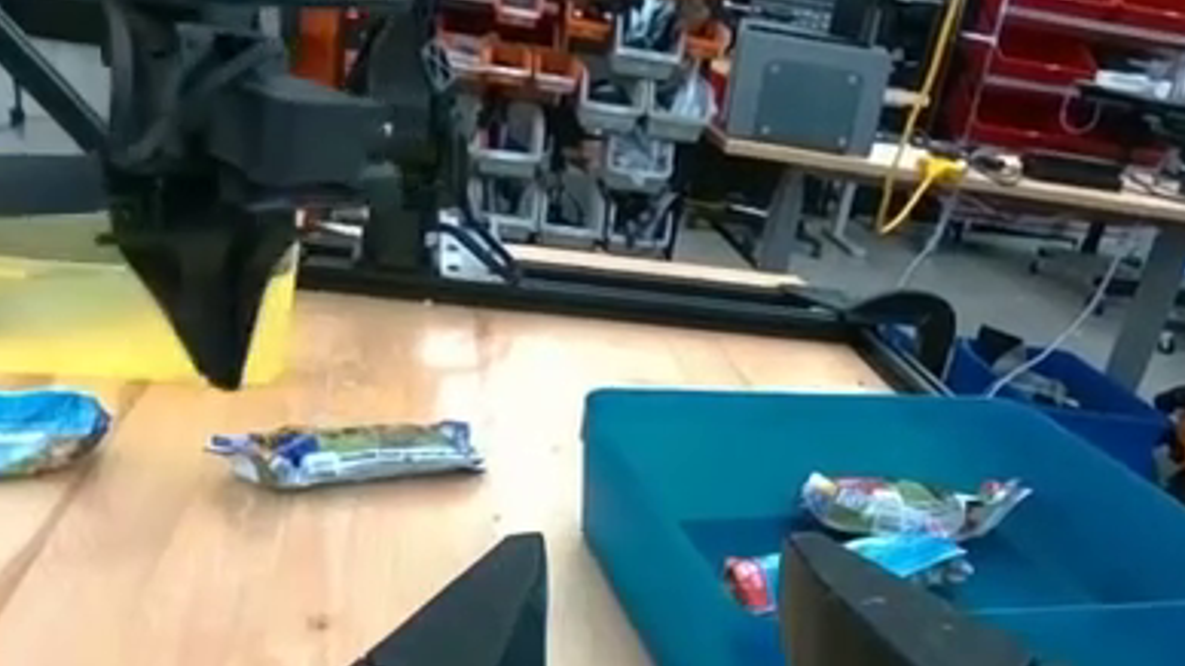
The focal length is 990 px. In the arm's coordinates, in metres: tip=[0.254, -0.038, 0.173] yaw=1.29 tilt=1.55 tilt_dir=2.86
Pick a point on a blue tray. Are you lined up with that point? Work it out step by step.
Blue tray: at (719, 441)
Going straight down, the gripper lands: below the image
Gap right in the image ≈ 0.080 m
Gap up in the image ≈ 0.360 m
Image right, in the arm's axes = (cos(yaw), sin(yaw)) = (cos(1.29), sin(1.29)) = (0.277, 0.961)
Image up, in the arm's axes = (-sin(yaw), cos(yaw)) = (-0.961, 0.277)
Move = gap right × image right + gap up × image up = 0.080 × (0.277, 0.961) + 0.360 × (-0.961, 0.277) = (-0.324, 0.177) m
New position = tip + move = (0.254, -0.038) + (-0.324, 0.177) = (-0.070, 0.139) m
Length of the move = √((-0.324)² + 0.177²) = 0.369 m
Lined up (within 0.02 m)? 0.369 ≥ 0.02, so no
